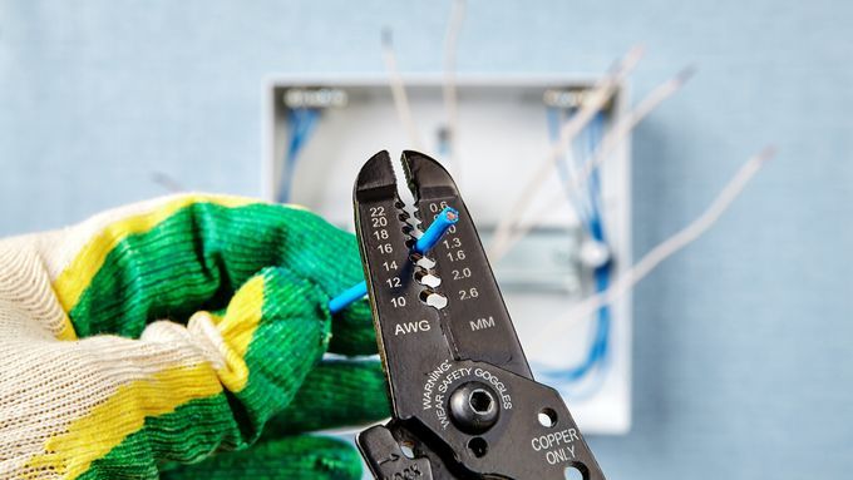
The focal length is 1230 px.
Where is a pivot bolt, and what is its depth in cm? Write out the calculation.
Location: (474, 407)
Edge pixels: (469, 382), (478, 434)
Size in pixels = √((478 − 469)² + (434 − 382)²) = 53 px
Physical size ≈ 1.4 cm
Distance = focal length × physical size / size in pixels = 1230 × 1.4 / 53 = 32.5 cm
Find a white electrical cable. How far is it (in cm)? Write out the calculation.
Location: (661, 250)
Edge pixels: (533, 342), (774, 154)
Size in pixels = √((774 − 533)² + (342 − 154)²) = 306 px
Physical size ≈ 15.0 cm
Distance = focal length × physical size / size in pixels = 1230 × 15.0 / 306 = 60.3 cm
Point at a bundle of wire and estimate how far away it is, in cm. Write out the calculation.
Location: (592, 232)
Edge pixels: (570, 109), (587, 375)
Size in pixels = √((587 − 570)² + (375 − 109)²) = 267 px
Physical size ≈ 13.0 cm
Distance = focal length × physical size / size in pixels = 1230 × 13.0 / 267 = 59.9 cm
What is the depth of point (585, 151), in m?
0.604
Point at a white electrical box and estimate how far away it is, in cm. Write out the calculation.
Location: (488, 198)
Edge pixels: (282, 75), (629, 326)
Size in pixels = √((629 − 282)² + (326 − 75)²) = 428 px
Physical size ≈ 20.8 cm
Distance = focal length × physical size / size in pixels = 1230 × 20.8 / 428 = 59.8 cm
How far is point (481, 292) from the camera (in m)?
0.350
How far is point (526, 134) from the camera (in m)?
0.605
